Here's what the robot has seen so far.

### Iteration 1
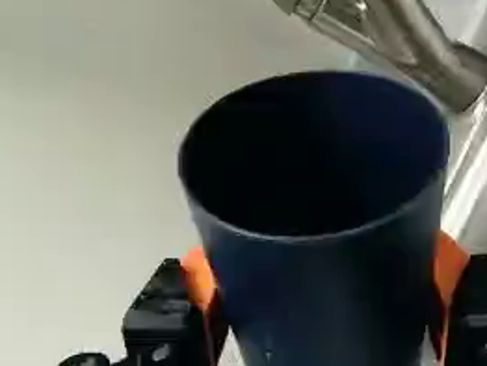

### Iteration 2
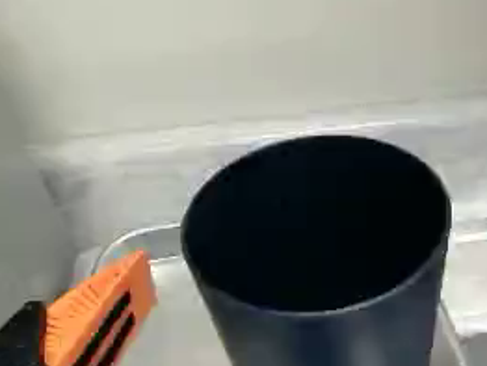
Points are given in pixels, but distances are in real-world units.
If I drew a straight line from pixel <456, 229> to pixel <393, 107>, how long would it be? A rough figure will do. 5 in.
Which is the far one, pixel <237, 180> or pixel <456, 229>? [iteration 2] Pixel <456, 229>.
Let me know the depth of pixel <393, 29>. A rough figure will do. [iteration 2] 13 in.
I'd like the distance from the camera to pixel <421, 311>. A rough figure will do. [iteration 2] 5 in.
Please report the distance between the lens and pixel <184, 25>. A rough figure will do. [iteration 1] 16 in.
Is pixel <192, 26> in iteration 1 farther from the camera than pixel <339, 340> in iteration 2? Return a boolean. True
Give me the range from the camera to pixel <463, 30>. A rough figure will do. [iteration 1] 16 in.
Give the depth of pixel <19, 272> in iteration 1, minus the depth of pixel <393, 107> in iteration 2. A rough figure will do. 3 in.
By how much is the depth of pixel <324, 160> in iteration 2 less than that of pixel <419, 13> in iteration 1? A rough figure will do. 3 in.
